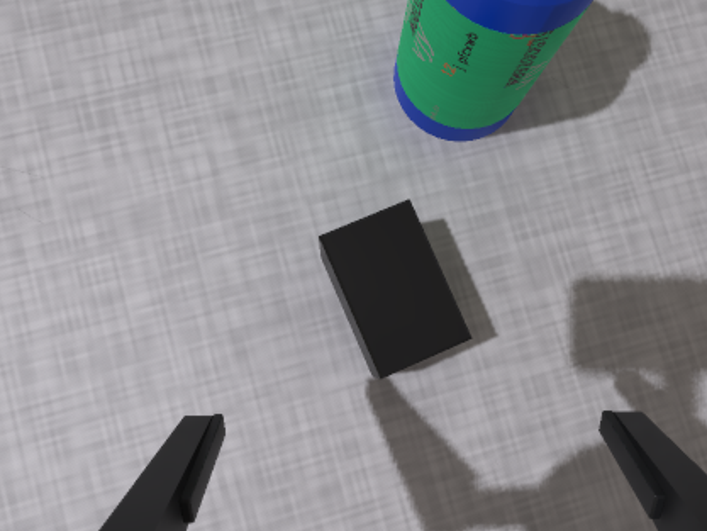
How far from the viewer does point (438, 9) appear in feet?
0.64

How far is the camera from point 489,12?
18.0 centimetres

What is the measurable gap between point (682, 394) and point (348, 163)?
18.8 cm

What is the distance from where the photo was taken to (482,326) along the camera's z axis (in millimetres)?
259

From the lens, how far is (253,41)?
10.97 inches

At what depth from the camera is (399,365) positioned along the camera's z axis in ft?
0.68

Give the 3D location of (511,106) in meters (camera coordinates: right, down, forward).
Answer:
(0.067, -0.067, 0.247)

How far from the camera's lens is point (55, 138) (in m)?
0.27

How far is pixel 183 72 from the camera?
0.901 ft

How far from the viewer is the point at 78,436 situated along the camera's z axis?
0.803 feet

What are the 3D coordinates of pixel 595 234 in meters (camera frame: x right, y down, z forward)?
(0.115, -0.014, 0.268)

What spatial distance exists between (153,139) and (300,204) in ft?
0.24
